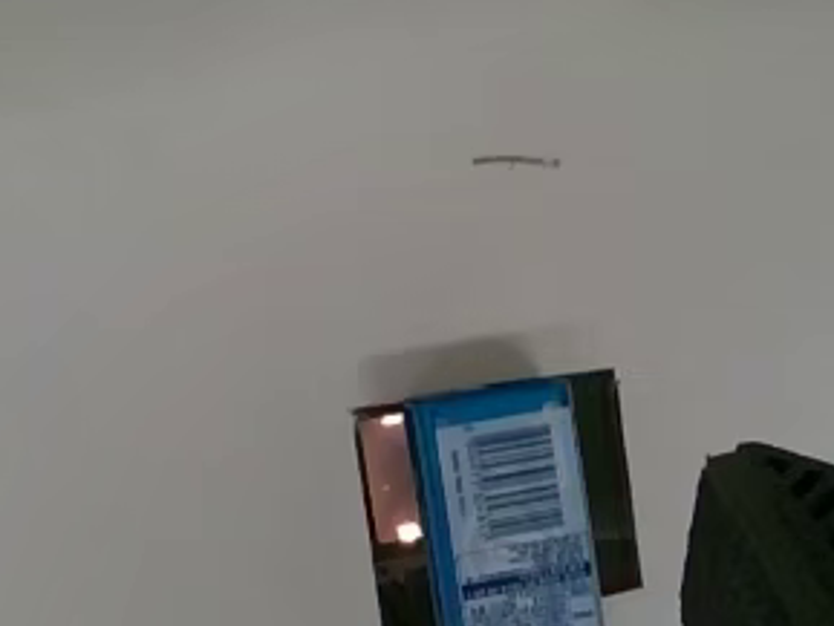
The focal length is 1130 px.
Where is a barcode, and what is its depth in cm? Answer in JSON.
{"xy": [515, 460], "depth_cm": 26.8}
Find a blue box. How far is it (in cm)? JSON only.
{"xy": [509, 532], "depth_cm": 26.8}
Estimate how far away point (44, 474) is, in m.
0.270
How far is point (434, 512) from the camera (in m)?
0.269
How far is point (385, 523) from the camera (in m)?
0.285
